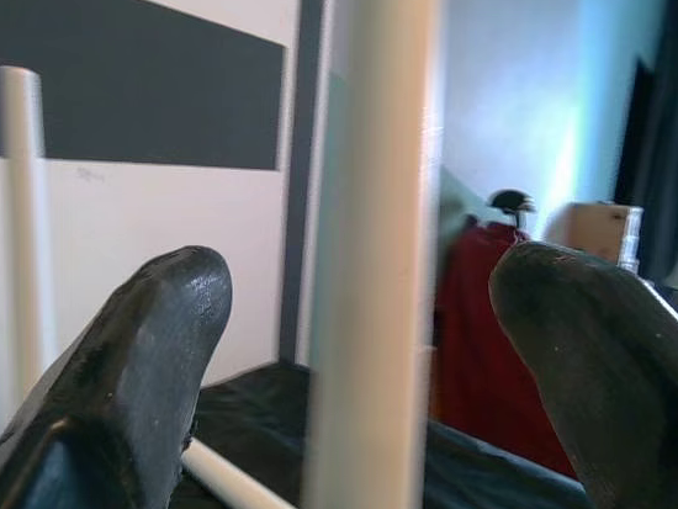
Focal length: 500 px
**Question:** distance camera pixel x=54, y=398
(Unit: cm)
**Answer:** about 5.8 cm

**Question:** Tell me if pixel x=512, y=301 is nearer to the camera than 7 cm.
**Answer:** no

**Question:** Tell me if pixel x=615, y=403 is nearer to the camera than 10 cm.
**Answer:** yes

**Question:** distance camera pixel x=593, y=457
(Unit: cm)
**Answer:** about 7.5 cm

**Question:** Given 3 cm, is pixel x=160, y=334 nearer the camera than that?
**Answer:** no

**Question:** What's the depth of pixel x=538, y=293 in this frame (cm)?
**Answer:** about 8.6 cm

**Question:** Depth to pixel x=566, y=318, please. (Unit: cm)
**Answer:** about 7.9 cm

